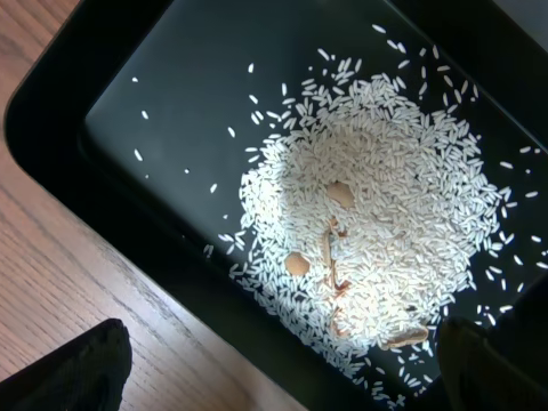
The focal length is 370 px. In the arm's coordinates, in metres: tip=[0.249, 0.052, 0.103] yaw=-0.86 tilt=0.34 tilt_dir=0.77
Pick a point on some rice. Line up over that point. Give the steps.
Rice: at (370, 217)
Where the gripper would land: (282, 244)
Offset right in the image ≈ 0.047 m
Offset up in the image ≈ 0.016 m
Image right, in the arm's axes = (cos(yaw), sin(yaw)) = (cos(-0.86), sin(-0.86)) = (0.652, -0.758)
Image up, in the arm's axes = (-sin(yaw), cos(yaw)) = (0.758, 0.652)
Move = offset right * image right + offset up * image up = 0.047 * (0.652, -0.758) + 0.016 * (0.758, 0.652) = (0.043, -0.025) m
New position = tip + move = (0.249, 0.052) + (0.043, -0.025) = (0.292, 0.027) m
Distance to move = sqrt(0.043^2 + (-0.025)^2) = 0.050 m
Lined up before moving (within 0.02 m)? 0.050 >= 0.02, so no
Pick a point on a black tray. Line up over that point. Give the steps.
Black tray: at (48, 126)
Where the gripper would land: (282, 244)
Offset right in the image ≈ -0.119 m
Offset up in the image ≈ 0.063 m
Image right, in the arm's axes = (cos(yaw), sin(yaw)) = (cos(-0.86), sin(-0.86)) = (0.652, -0.758)
Image up, in the arm's axes = (-sin(yaw), cos(yaw)) = (0.758, 0.652)
Move = offset right * image right + offset up * image up = -0.119 * (0.652, -0.758) + 0.063 * (0.758, 0.652) = (-0.030, 0.131) m
New position = tip + move = (0.249, 0.052) + (-0.030, 0.131) = (0.219, 0.183) m
Distance to move = sqrt((-0.030)^2 + 0.131^2) = 0.134 m
Lined up before moving (within 0.02 m)? 0.134 >= 0.02, so no
